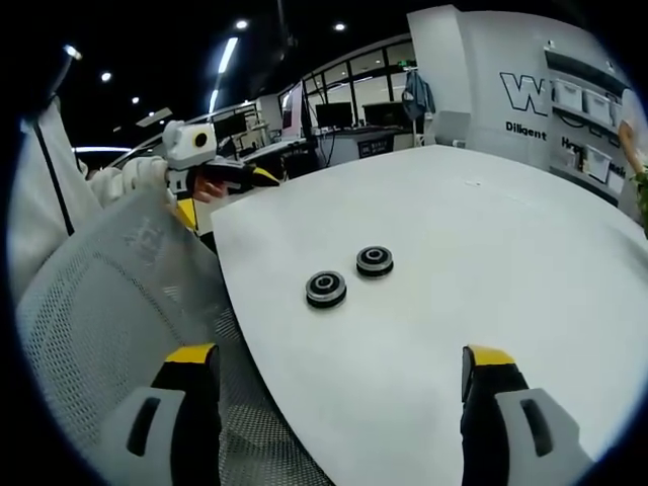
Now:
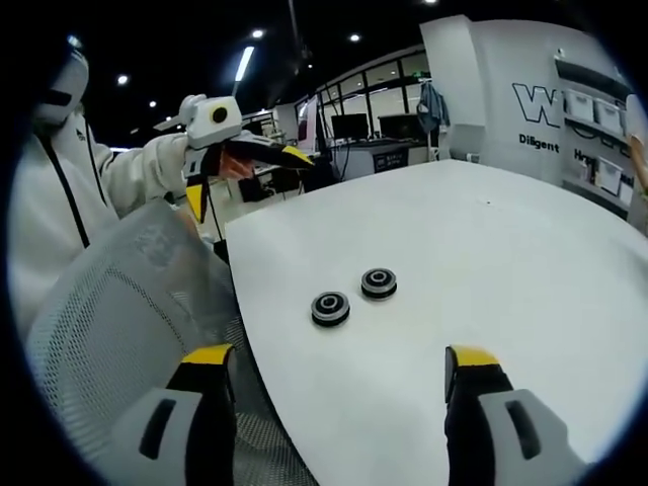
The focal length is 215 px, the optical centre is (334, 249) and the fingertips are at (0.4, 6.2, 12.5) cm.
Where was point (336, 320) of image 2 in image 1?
[332, 301]
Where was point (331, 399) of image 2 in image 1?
[333, 385]
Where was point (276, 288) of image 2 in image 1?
[267, 272]
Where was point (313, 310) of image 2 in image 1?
[307, 291]
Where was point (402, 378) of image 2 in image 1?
[406, 360]
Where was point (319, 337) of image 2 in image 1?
[315, 319]
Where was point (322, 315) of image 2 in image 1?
[317, 296]
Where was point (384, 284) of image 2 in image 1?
[380, 261]
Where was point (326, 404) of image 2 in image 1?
[328, 391]
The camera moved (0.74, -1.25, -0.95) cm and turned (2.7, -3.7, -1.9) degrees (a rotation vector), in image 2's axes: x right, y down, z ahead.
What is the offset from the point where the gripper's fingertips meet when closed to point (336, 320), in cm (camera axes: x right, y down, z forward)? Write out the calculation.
In image 1: (332, 301)
Lens distortion: small
Corrected for the turn = (332, 301) rotated by (-2.7, 3.7, 1.9) degrees = (344, 312)
Shift in x = 344 - 336 = 8 px, too small to triangulate
Depth by eye ≈ 21.6 cm
Right of the camera ≈ 0.2 cm
Down from the camera ≈ 7.4 cm
Offset = (right, down, depth) - fingertips = (0.2, 7.4, 21.6) - (0.4, 6.2, 12.5) = (-0.2, 1.2, 9.1) cm
Between the fingers? no
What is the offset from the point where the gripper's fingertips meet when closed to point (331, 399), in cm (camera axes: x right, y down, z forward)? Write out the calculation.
In image 1: (333, 385)
Lens distortion: large, but it mostly cancels out here
Corrected for the turn = (333, 385) rotated by (-2.7, 3.7, 1.9) degrees = (342, 400)
Shift in x = 342 - 331 = 11 px
Pixels from centre = 342 - 334 = 8 px
Depth = (focal length · move right - pixels from centre · move ahead) / shift = (215 · 0.74 - 8 · (-0.95)) / 11 = (159.1 - (-7.6)) / 11 = 166.7 / 11 = 15.2 cm
Right of the camera ≈ -0.3 cm
Down from the camera ≈ 12.9 cm
Offset = (right, down, depth) - fingertips = (-0.3, 12.9, 15.2) - (0.4, 6.2, 12.5) = (-0.7, 6.7, 2.7) cm
Between the fingers? no
